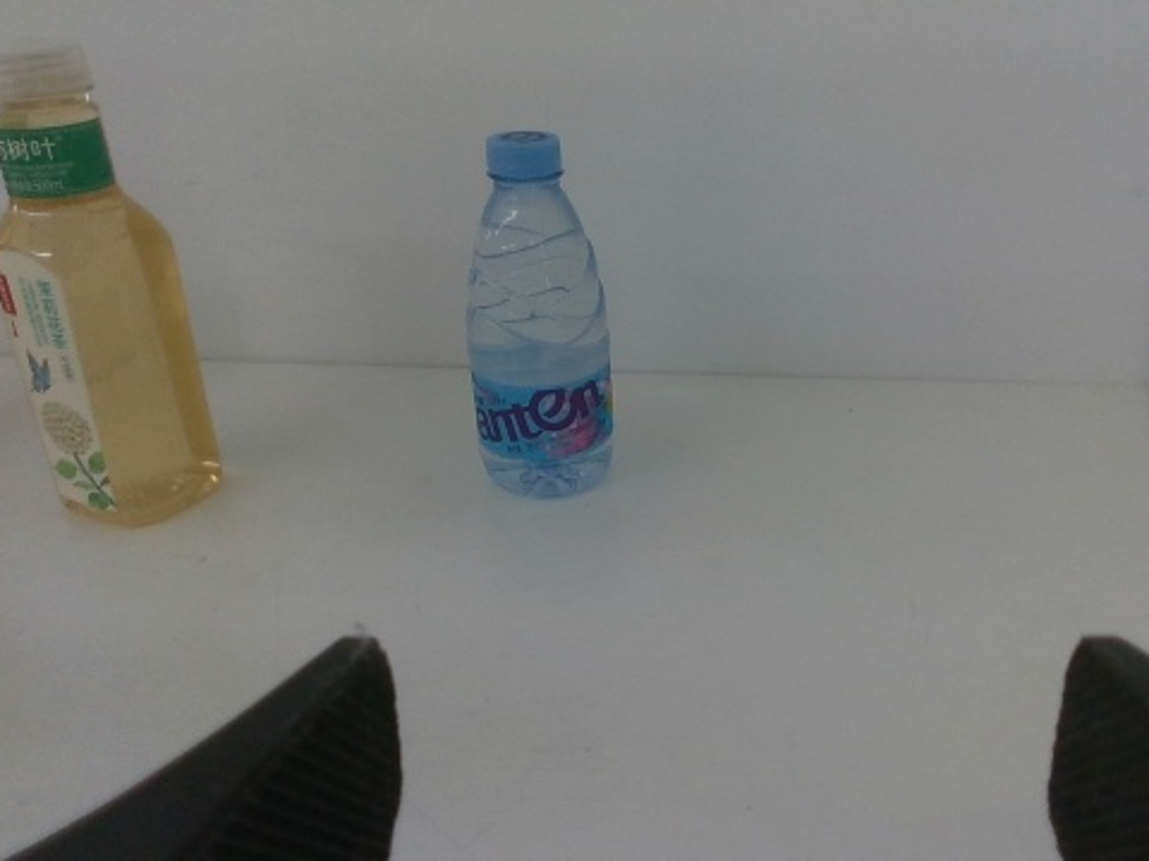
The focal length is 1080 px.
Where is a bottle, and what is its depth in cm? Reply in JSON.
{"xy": [82, 254], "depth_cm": 44.1}
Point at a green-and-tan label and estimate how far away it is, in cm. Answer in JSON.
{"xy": [56, 163], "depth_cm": 42.7}
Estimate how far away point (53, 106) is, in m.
0.423
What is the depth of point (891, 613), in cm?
43.5
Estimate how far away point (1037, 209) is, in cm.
58.7
